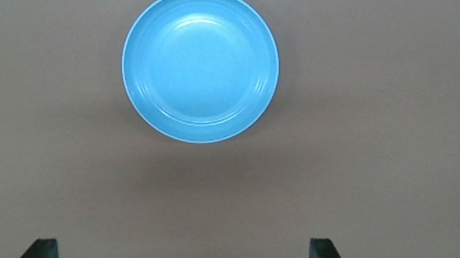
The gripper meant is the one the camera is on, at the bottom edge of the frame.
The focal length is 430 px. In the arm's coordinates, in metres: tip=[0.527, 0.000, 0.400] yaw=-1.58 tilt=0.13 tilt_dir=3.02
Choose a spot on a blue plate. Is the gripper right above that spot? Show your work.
Blue plate: at (200, 65)
Where the gripper would land: (208, 70)
Offset right in the image ≈ -0.010 m
Offset up in the image ≈ 0.006 m
Image right, in the arm's axes = (cos(yaw), sin(yaw)) = (cos(-1.58), sin(-1.58)) = (-0.009, -1.000)
Image up, in the arm's axes = (-sin(yaw), cos(yaw)) = (1.000, -0.009)
Move = offset right · image right + offset up · image up = -0.010 · (-0.009, -1.000) + 0.006 · (1.000, -0.009) = (0.006, 0.010) m
Goal = tip + move = (0.527, 0.000) + (0.006, 0.010) = (0.533, 0.010) m
Distance to move = √(0.006² + 0.010²) = 0.012 m
Lined up (within 0.02 m)? 0.012 < 0.02, so yes
